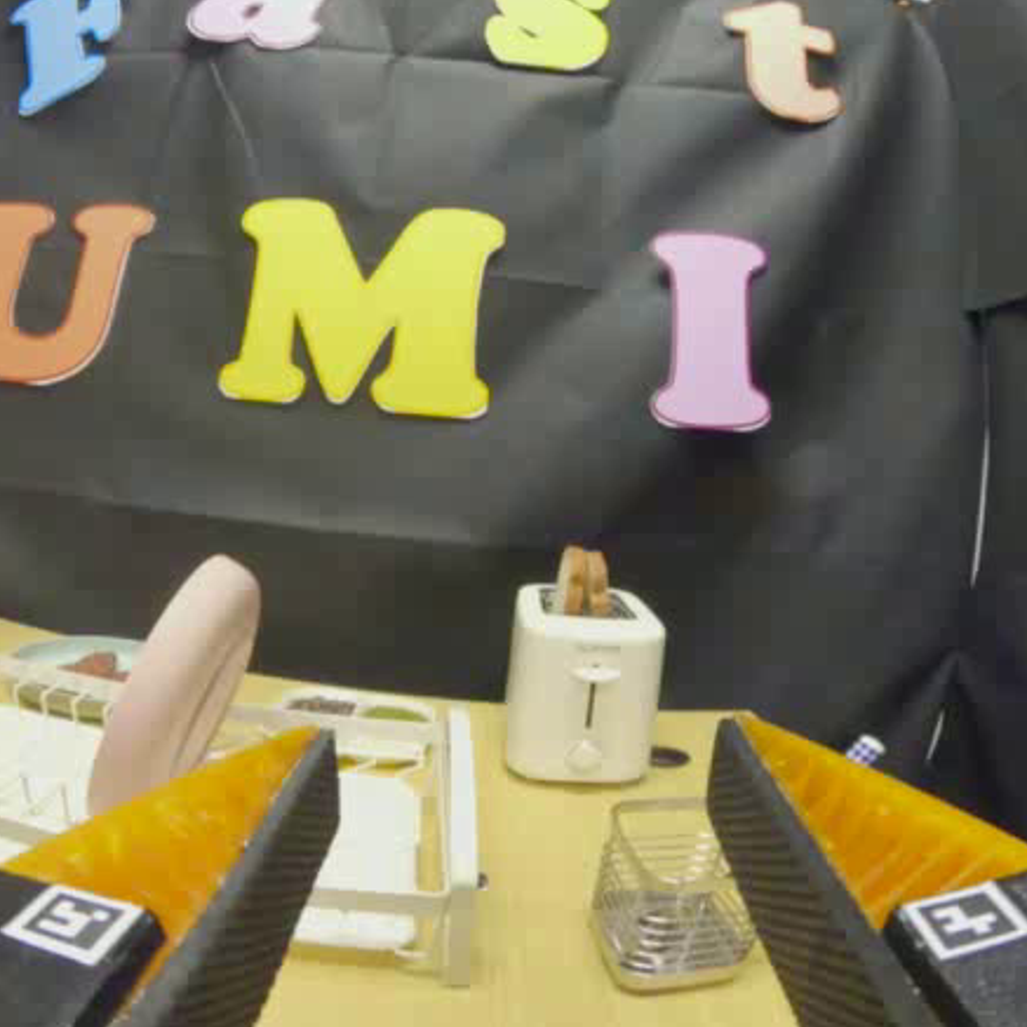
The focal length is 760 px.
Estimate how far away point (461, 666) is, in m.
0.91
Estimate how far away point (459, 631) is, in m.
0.92
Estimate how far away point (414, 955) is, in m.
0.29
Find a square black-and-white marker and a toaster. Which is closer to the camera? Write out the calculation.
Square black-and-white marker: at (971, 917), depth ≈ 5.8 cm
Toaster: at (586, 659), depth ≈ 57.8 cm
Comparison: 5.8 < 57.8
Closer: square black-and-white marker
